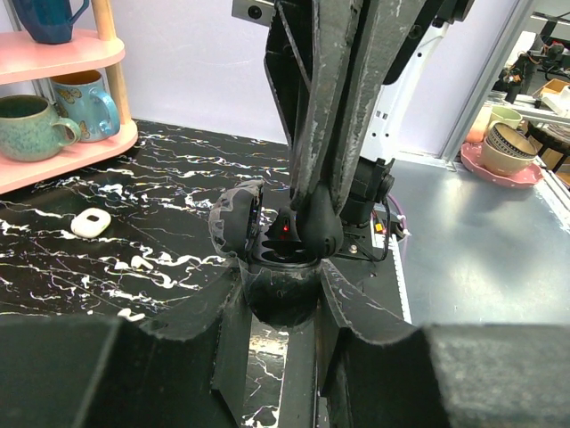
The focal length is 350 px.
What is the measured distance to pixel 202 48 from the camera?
0.764 metres

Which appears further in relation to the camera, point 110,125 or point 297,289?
point 110,125

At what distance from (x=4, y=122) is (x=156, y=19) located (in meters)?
0.372

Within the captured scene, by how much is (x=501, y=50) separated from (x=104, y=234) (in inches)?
32.01

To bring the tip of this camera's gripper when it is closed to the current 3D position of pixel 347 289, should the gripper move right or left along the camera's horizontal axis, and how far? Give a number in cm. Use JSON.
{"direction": "right", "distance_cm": 2.0}

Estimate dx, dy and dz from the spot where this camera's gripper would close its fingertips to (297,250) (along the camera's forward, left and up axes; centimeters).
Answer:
(-3.8, -0.5, 0.9)

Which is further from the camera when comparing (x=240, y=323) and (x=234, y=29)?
(x=234, y=29)

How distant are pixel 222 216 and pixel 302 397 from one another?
36.6 cm

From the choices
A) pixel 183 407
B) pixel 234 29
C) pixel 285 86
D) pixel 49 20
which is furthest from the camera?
pixel 234 29

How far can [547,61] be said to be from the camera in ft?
3.614

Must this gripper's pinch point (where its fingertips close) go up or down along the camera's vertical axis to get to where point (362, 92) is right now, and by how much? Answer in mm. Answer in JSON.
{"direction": "up", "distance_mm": 55}

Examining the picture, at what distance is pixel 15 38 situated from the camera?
58.5 centimetres

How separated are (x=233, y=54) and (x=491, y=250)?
663 millimetres

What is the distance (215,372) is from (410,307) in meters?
0.503

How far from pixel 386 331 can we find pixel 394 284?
50.1 cm

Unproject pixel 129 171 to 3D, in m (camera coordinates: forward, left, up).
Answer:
(0.669, 0.303, 0.088)

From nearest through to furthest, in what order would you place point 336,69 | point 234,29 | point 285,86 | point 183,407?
point 183,407 → point 336,69 → point 285,86 → point 234,29

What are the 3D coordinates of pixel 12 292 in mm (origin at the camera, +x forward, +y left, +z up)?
(448, 357, -99)

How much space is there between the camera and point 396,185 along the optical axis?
75.7cm

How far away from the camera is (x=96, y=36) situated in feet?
2.115

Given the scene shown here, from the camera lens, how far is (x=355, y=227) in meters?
0.616

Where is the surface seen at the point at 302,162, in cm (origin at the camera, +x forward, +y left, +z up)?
(10.3, -0.5, 1.6)

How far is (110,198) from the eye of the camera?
1.990 feet

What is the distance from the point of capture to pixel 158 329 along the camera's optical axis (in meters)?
0.069

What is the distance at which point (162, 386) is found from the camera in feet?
0.155

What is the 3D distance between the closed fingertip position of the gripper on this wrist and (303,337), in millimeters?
341

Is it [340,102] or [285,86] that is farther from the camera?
[285,86]
